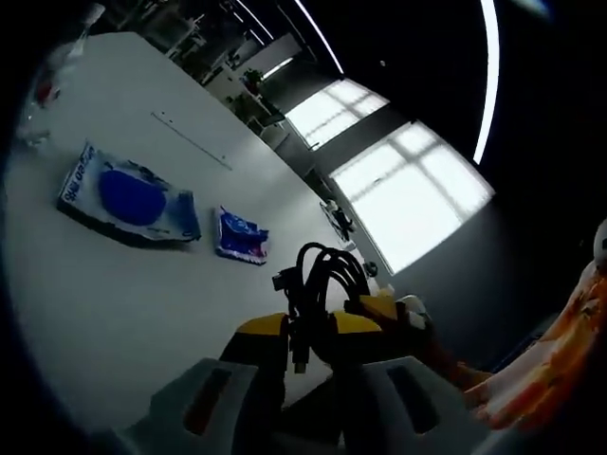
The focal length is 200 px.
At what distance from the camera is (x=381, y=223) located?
2.467 meters

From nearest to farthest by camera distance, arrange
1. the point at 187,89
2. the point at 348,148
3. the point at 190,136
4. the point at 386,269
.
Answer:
the point at 190,136 < the point at 187,89 < the point at 386,269 < the point at 348,148

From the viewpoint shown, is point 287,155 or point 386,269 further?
point 386,269

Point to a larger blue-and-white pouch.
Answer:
[128, 197]

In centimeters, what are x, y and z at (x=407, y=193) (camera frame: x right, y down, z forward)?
(129.7, -42.3, 241.2)

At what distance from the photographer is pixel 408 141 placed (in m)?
2.632

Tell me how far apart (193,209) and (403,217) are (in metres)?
2.487

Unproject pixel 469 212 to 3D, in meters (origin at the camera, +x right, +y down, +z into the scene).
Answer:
(1.979, -0.159, 1.883)

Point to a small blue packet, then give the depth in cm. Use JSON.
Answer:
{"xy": [242, 236], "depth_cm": 35.9}

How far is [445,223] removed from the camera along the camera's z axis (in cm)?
202.9

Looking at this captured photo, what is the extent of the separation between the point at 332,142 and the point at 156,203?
344.9 centimetres

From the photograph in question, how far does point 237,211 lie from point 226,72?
294.9 centimetres

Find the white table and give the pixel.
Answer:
(114, 313)

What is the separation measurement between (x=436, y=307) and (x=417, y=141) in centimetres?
235.0

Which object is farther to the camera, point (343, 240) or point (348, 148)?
point (348, 148)

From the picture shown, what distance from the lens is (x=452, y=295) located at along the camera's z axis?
5.510ft

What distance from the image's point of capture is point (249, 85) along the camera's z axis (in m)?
2.742

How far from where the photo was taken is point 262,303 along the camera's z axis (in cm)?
32.3

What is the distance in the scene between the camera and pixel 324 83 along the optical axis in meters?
4.119

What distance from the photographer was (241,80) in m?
2.616

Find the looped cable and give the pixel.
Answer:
(318,284)
